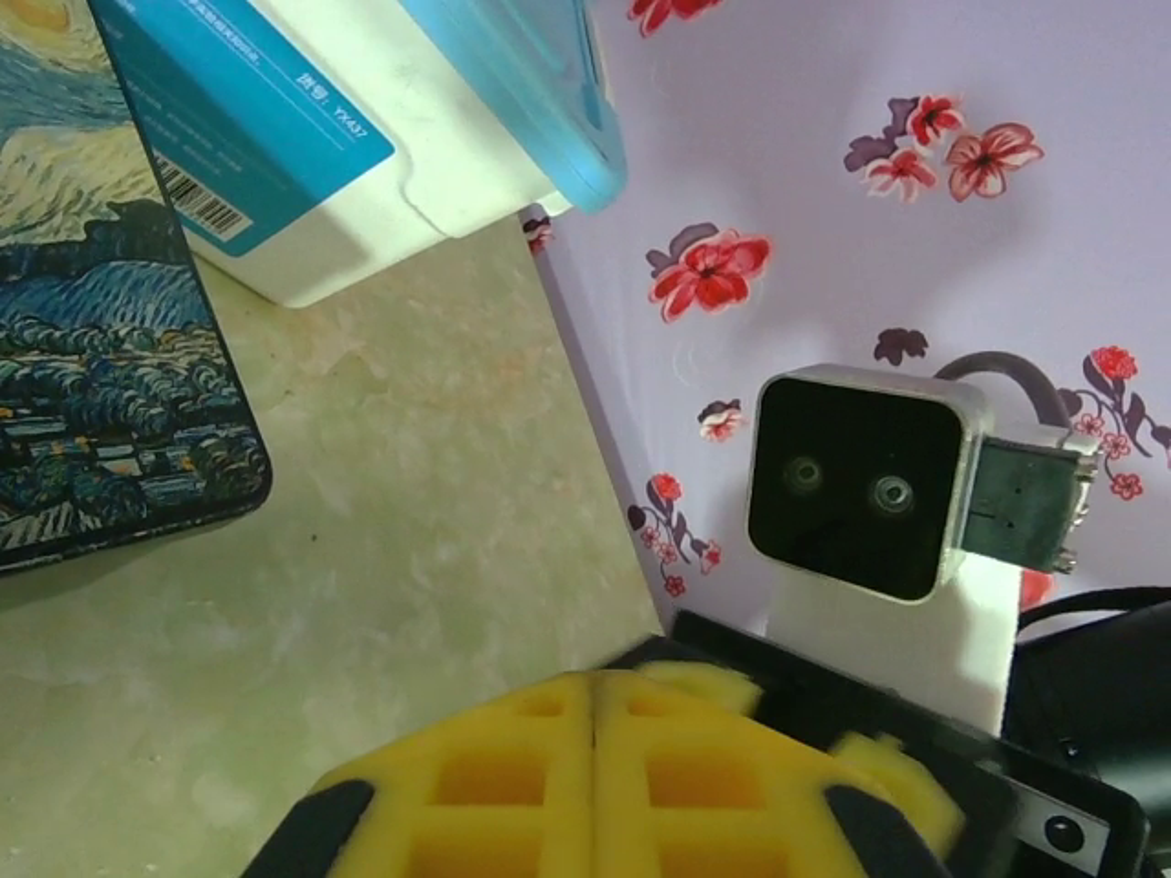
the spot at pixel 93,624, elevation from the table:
0.0 inches
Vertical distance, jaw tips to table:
8.0 inches
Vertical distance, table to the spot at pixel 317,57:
4.8 inches
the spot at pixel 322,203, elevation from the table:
2.9 inches
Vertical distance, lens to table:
9.8 inches
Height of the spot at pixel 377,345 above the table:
0.0 inches
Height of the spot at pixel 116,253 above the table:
3.4 inches
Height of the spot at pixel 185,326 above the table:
3.4 inches
